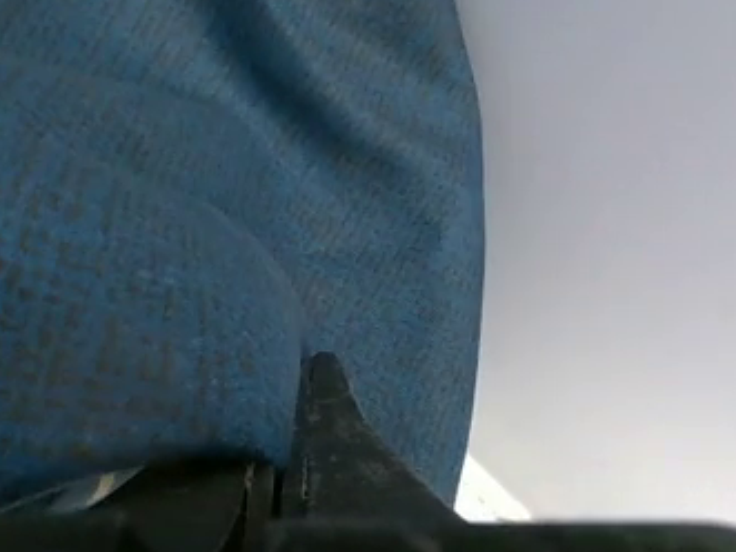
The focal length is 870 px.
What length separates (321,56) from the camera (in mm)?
215

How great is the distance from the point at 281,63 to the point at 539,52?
0.235 feet

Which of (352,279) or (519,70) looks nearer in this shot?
(352,279)

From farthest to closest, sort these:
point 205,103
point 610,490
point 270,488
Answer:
1. point 610,490
2. point 205,103
3. point 270,488

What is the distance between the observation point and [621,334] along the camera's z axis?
0.268m

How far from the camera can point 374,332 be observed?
220 millimetres

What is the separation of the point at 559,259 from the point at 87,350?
18.2cm

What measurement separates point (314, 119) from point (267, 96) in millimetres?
13

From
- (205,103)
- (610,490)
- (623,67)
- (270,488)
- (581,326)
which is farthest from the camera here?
(610,490)

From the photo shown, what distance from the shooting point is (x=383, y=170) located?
0.224 meters

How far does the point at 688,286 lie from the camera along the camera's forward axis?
0.254 meters

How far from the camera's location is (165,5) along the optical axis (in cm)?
20.4

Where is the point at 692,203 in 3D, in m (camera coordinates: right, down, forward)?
(0.089, -0.020, 0.242)

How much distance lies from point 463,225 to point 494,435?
0.097 meters

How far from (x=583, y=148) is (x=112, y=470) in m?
0.179

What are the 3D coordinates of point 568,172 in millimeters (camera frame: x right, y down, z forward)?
(56, -29, 248)

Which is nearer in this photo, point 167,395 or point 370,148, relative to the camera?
point 167,395

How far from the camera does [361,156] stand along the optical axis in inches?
8.72

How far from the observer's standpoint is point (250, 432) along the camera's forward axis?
10.3cm

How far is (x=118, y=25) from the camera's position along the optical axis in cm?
19.7

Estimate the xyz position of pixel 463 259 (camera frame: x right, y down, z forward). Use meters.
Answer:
(0.025, -0.004, 0.235)

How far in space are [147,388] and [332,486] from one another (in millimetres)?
29

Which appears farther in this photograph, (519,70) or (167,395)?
(519,70)
